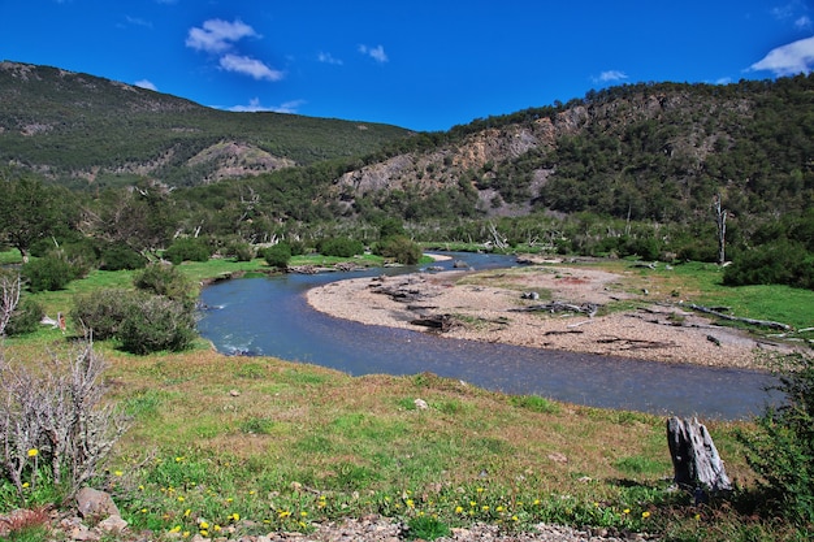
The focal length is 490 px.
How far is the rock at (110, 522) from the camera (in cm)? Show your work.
Opposite edges: (98, 523), (127, 525)
Real span ≈ 36.0 cm
Apparent span = √((127 − 98)² + (525 − 523)²) = 29 px
Distance = focal length × real span ÷ apparent span = 490 × 36.0 ÷ 29 = 608.3 cm
